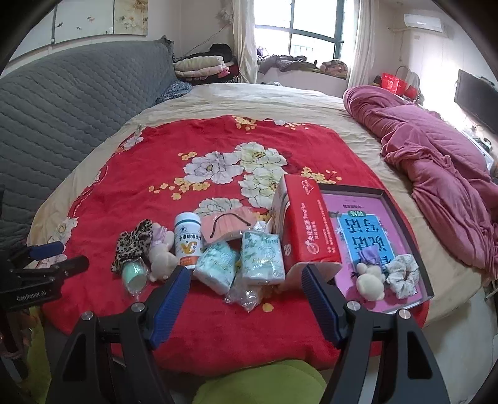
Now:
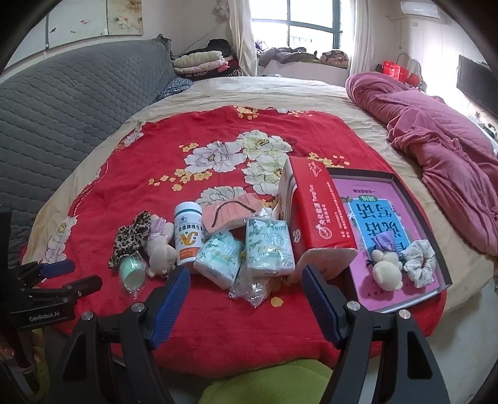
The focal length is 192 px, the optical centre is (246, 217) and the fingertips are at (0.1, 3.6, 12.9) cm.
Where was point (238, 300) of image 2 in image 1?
[233, 305]
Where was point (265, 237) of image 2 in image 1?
[259, 250]
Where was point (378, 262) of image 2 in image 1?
[362, 275]
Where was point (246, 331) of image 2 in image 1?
[240, 333]
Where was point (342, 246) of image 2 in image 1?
[328, 260]
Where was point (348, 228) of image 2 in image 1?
[334, 244]
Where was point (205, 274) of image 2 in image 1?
[204, 281]
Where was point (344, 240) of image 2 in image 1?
[330, 254]
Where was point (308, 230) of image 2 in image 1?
[298, 245]
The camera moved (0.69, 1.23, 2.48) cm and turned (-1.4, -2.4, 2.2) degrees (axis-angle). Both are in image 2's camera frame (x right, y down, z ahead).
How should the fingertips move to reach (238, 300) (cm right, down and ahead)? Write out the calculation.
In image 1: (233, 305)
Lens distortion: small
Corrected for the turn = (233, 305) rotated by (1.4, 2.4, -2.2) degrees = (244, 300)
Disparity in x = 244 - 238 = 6 px, too small to triangulate
Depth by eye ~ 22.2 cm
Right of the camera ~ -1.0 cm
Down from the camera ~ 10.3 cm
From the fingertips = (right, down, depth) - fingertips = (-1.0, 10.3, 22.2) - (0.1, 3.6, 12.9) = (-1.1, 6.7, 9.3) cm
Between the fingers? no
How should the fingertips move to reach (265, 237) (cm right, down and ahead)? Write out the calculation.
In image 1: (259, 250)
Lens distortion: small
Corrected for the turn = (259, 250) rotated by (1.4, 2.4, -2.2) degrees = (268, 245)
Disparity in y = 245 - 237 = 8 px, too small to triangulate
Depth by eye ~ 22.7 cm
Right of the camera = (x - centre x) * depth / focal length = (265 - 246) * 22.7 / 192 = 2.2 cm
Down from the camera = (y - centre y) * depth / focal length = (237 - 217) * 22.7 / 192 = 2.4 cm
From the fingertips = (right, down, depth) - fingertips = (2.2, 2.4, 22.7) - (0.1, 3.6, 12.9) = (2.1, -1.2, 9.8) cm
Between the fingers? no
